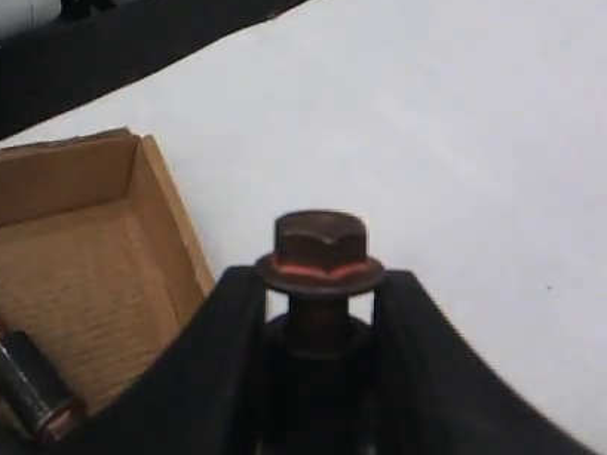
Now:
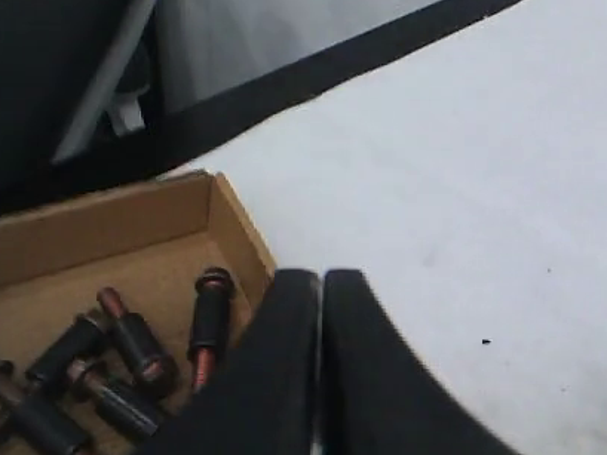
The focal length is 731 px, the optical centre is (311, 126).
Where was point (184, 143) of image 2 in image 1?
[103, 64]
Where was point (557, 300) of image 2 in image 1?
[554, 333]
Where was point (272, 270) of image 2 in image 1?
[208, 288]
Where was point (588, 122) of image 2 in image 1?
[597, 84]
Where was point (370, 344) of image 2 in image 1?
on the gripper
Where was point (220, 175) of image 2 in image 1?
[149, 139]
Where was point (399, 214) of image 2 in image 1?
[371, 194]
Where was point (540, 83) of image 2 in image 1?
[545, 25]
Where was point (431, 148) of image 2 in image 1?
[413, 103]
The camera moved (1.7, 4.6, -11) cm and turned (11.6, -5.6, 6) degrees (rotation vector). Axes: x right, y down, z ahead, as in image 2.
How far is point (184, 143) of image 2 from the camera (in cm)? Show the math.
In image 1: (103, 64)
Lens distortion: small
Without the rotation = (103, 64) rotated by (-11.6, 5.6, -6) degrees = (180, 230)
Disparity in y = 230 - 143 = 87 px
Pixels from centre = 230 - 126 = 104 px
Depth = (focal length * move down - pixels from centre * move ahead) / disparity = (731 * 4.6 - 104 * (-11)) / 87 = (3362.6 - (-1144)) / 87 = 4506.6 / 87 = 51.8 cm
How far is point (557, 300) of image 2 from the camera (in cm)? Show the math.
In image 1: (554, 333)
Lens distortion: small
Without the rotation = (554, 333) rotated by (-11.6, 5.6, -6) degrees = (692, 483)
Disparity in y = 483 - 300 = 183 px
Pixels from centre = 483 - 126 = 357 px
Depth = (focal length * move down - pixels from centre * move ahead) / disparity = (731 * 4.6 - 357 * (-11)) / 183 = (3362.6 - (-3927)) / 183 = 7289.6 / 183 = 39.8 cm
